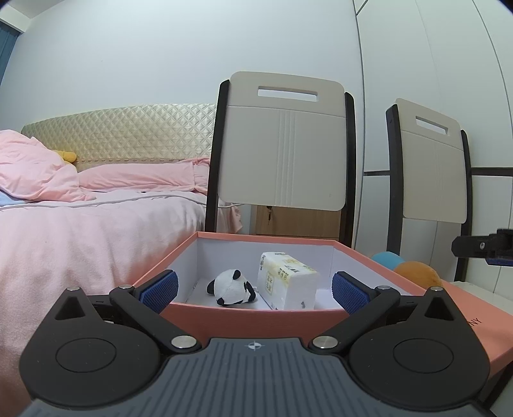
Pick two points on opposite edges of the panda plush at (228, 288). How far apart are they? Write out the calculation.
Real size ~ 6.2 cm
Endpoints: (218, 275), (241, 303)
Size in the image = sqrt((241 - 218)**2 + (303 - 275)**2) = 36 px
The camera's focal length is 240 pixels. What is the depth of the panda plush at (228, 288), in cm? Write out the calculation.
Depth = focal length * real size / size in the image = 240 * 6.2 / 36 = 41.3 cm
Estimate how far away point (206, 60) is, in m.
1.29
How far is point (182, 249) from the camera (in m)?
0.38
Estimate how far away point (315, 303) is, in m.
0.45
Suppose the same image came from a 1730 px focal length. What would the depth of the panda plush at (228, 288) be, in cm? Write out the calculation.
Depth = focal length * real size / size in the image = 1730 * 6.2 / 36 = 297.9 cm
